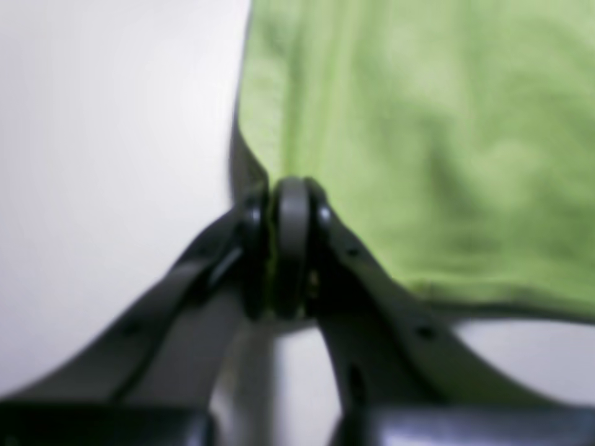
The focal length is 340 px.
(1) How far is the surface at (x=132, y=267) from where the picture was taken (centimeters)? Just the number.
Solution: 12.0
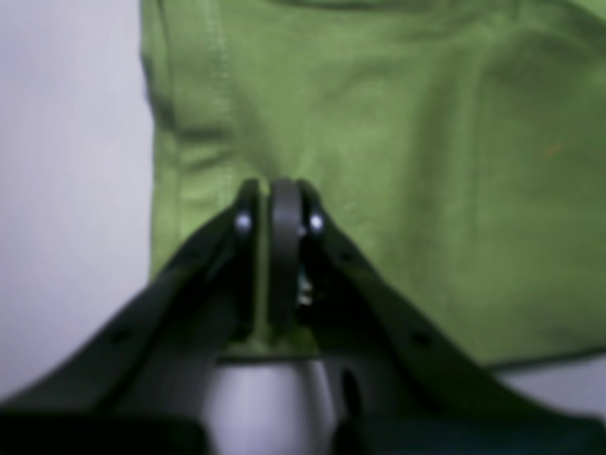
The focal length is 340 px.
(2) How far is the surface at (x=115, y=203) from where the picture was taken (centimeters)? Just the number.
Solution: 10.6
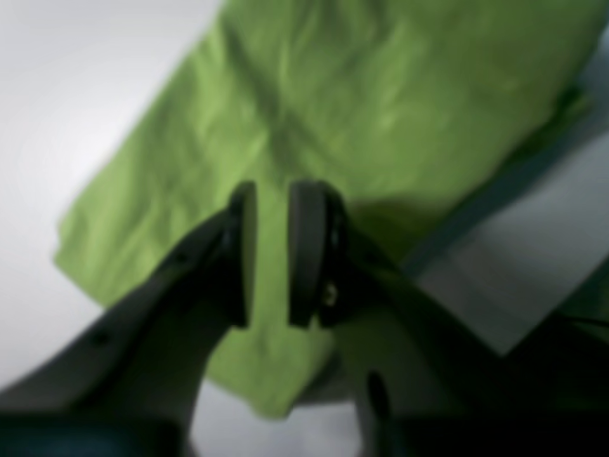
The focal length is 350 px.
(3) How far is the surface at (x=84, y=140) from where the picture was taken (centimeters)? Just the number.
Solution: 16.9
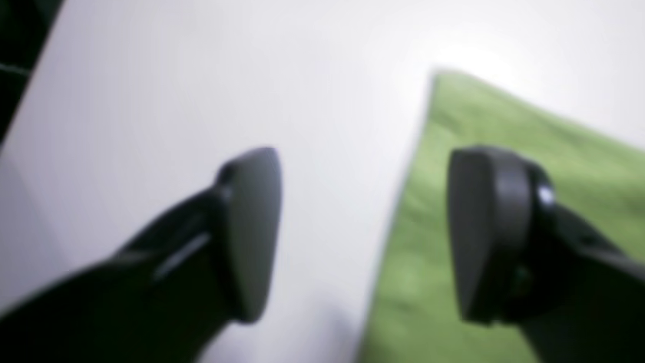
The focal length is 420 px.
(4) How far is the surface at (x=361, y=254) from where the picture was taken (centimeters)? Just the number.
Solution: 19.8
